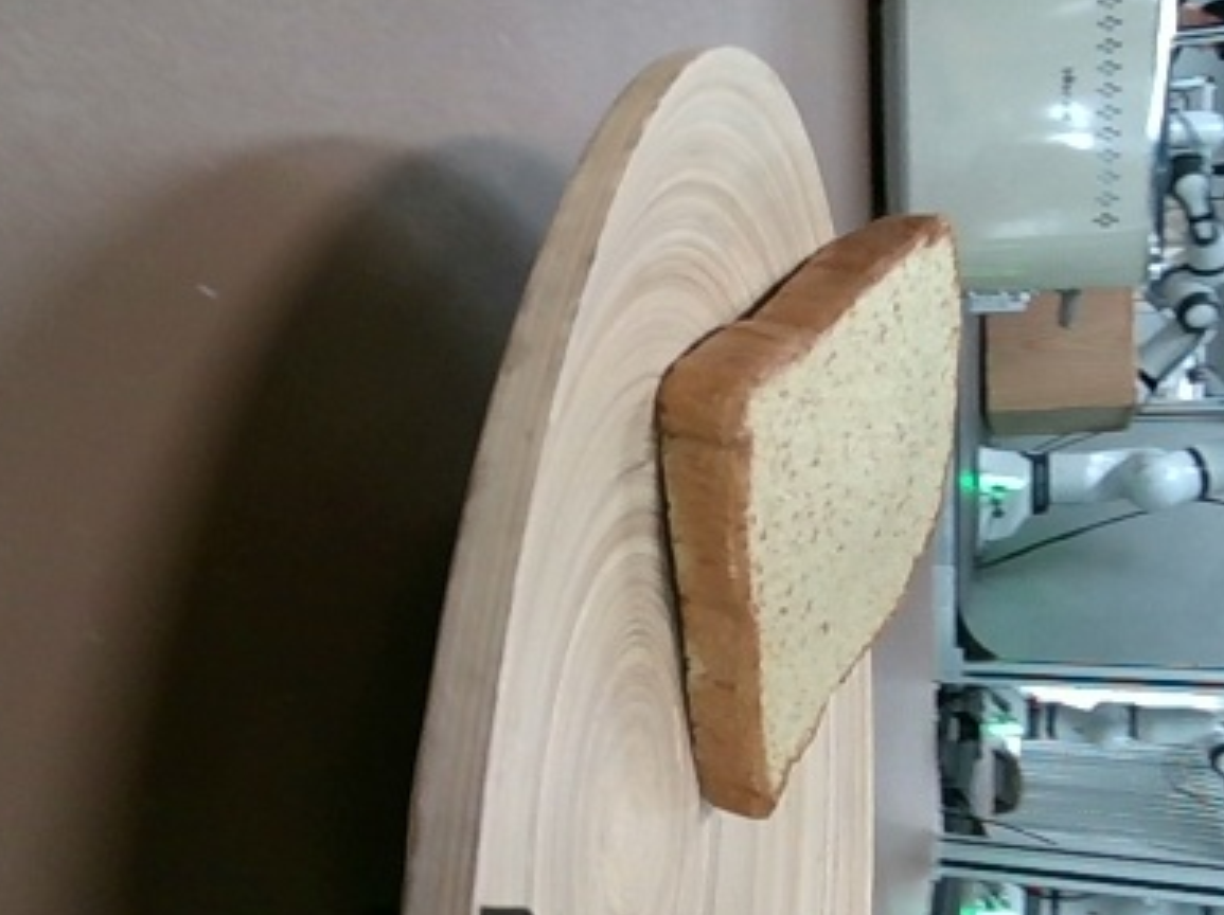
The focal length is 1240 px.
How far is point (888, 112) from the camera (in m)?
0.811
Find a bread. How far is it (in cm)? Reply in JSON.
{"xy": [812, 408], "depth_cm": 25.2}
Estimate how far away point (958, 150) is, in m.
0.793
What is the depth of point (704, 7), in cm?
39.0
